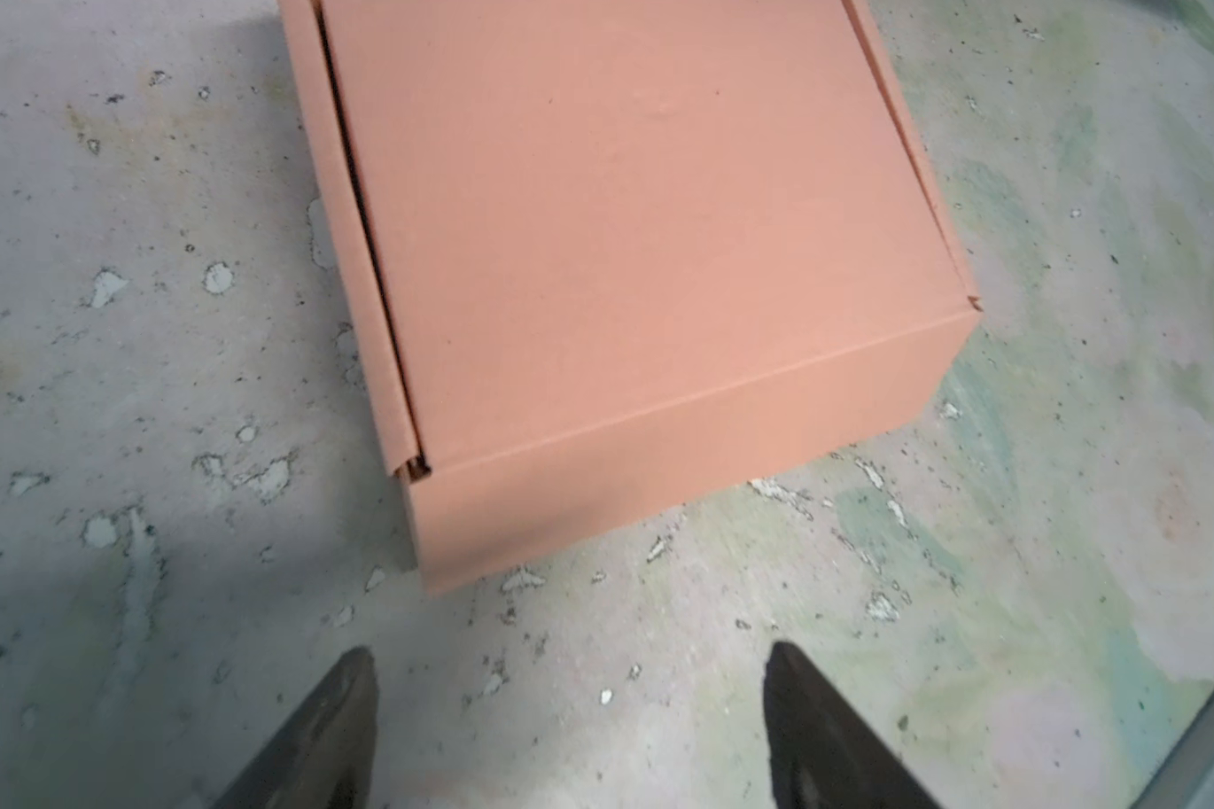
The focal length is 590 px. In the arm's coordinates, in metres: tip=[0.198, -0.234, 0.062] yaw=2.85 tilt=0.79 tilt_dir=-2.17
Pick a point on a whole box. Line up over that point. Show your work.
Whole box: pixel (621, 245)
Where the gripper would land: (491, 618)
Offset right in the image: about 0.018 m
Offset up in the image: about 0.075 m
Image right, in the arm's axes = (cos(yaw), sin(yaw)) = (cos(2.85), sin(2.85)) = (-0.958, 0.287)
Image up, in the arm's axes = (-sin(yaw), cos(yaw)) = (-0.287, -0.958)
Move = offset right * image right + offset up * image up = 0.018 * (-0.958, 0.287) + 0.075 * (-0.287, -0.958) = (-0.039, -0.067) m
Target = tip + move = (0.198, -0.234) + (-0.039, -0.067) = (0.159, -0.301) m
Distance to move = sqrt((-0.039)^2 + (-0.067)^2) = 0.078 m
Lined up before moving (within 0.02 m)? 0.078 >= 0.02, so no
